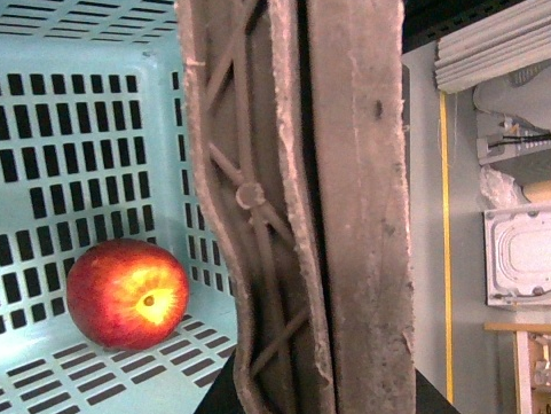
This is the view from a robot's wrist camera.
If you stood behind the camera looking the way it points, which hand would be on the side of the basket at (46, 140): right or left?
Answer:
left
Which side of the image, left or right, is nearer to the apple?
Answer:
left
Of the two sideways gaps around the apple, is the gap to the left border the smaller one?
Answer:
yes
